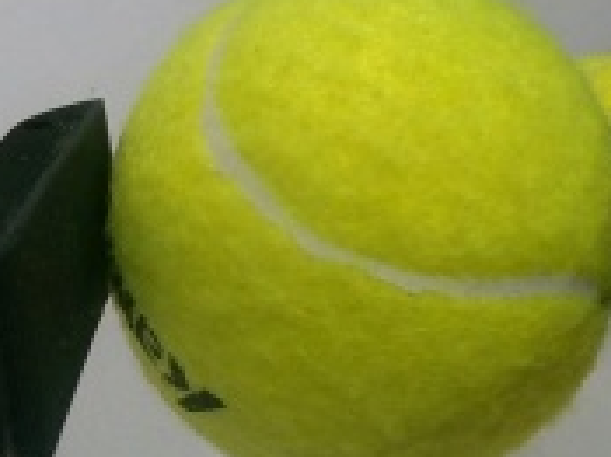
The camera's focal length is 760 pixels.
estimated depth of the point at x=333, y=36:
6.8 centimeters
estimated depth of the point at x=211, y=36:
7.4 centimeters
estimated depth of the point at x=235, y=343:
6.7 centimeters
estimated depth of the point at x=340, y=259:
6.3 centimeters
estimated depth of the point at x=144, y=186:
7.2 centimeters
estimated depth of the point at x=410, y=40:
6.8 centimeters
